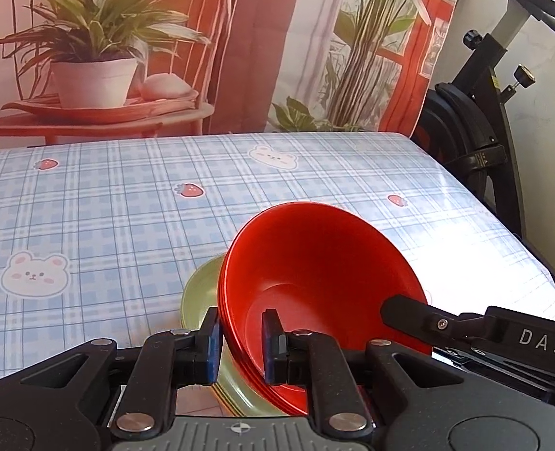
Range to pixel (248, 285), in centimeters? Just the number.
17.4
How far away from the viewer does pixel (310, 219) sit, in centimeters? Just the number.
18.9
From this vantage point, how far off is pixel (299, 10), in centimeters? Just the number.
55.2
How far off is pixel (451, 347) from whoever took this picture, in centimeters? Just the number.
14.8
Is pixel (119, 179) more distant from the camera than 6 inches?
Yes.
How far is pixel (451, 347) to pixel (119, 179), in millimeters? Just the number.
360
